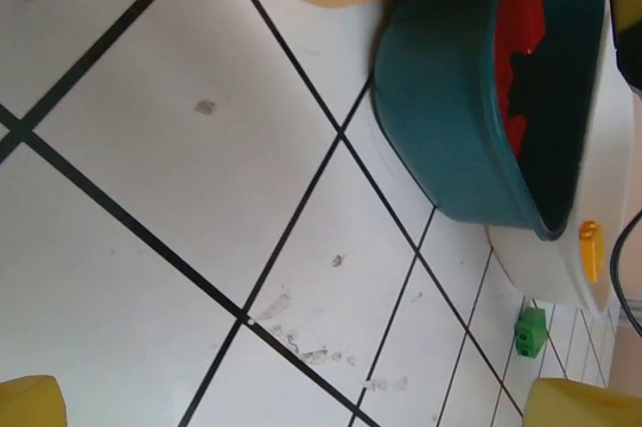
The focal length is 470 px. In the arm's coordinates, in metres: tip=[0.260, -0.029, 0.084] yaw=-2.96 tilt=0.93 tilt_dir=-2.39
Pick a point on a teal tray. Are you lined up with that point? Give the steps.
Teal tray: pixel (436, 99)
Spot straight below the gripper: (110, 338)
Offset right in the image ≈ 0.132 m
Offset up in the image ≈ 0.092 m
Image right, in the arm's axes = (cos(yaw), sin(yaw)) = (cos(-2.96), sin(-2.96)) = (-0.984, -0.181)
Image up, in the arm's axes = (-sin(yaw), cos(yaw)) = (0.181, -0.984)
Move = offset right * image right + offset up * image up = 0.132 * (-0.984, -0.181) + 0.092 * (0.181, -0.984) = (-0.113, -0.114) m
New position = tip + move = (0.260, -0.029) + (-0.113, -0.114) = (0.147, -0.143) m
Length of the move = sqrt((-0.113)^2 + (-0.114)^2) = 0.161 m
Lined up (within 0.02 m)? 0.161 >= 0.02, so no
